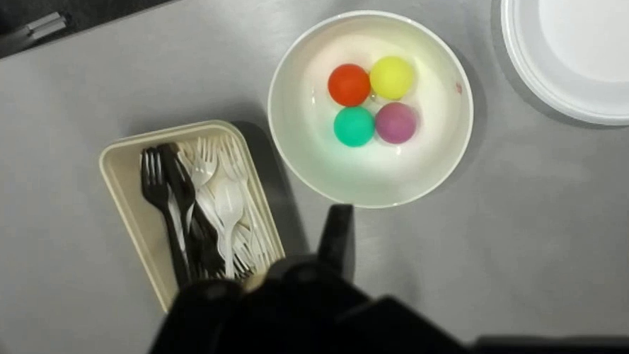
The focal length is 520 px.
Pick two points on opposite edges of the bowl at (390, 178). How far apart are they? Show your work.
True span ≈ 17.7 cm
Edge pixels: (281, 59), (461, 160)
Apparent span = √((461 − 281)² + (160 − 59)²) = 206 px
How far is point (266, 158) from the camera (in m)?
0.55
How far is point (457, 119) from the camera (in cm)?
47.1
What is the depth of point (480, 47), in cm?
49.2
